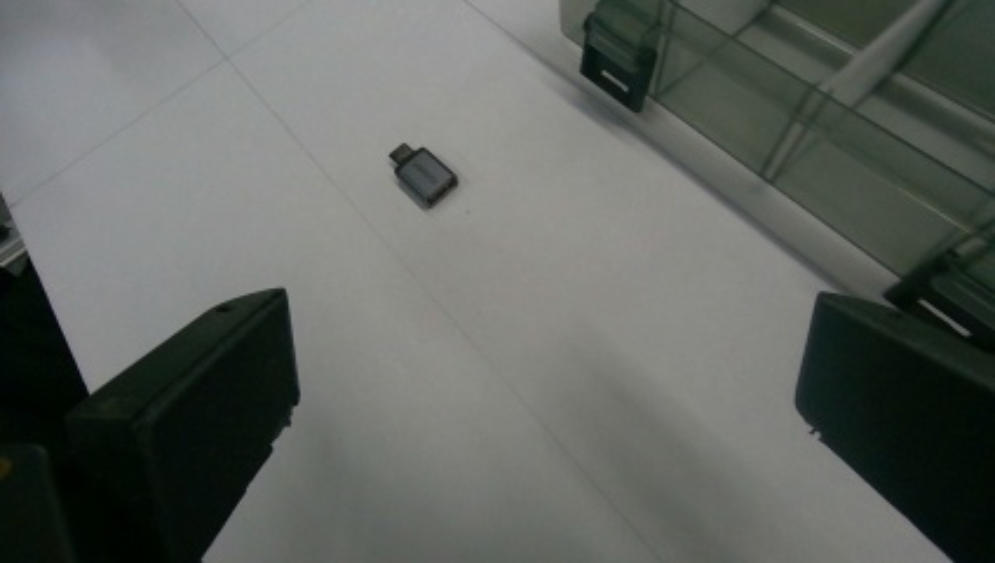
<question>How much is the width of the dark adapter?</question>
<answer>That'd be about 1.5 centimetres.</answer>
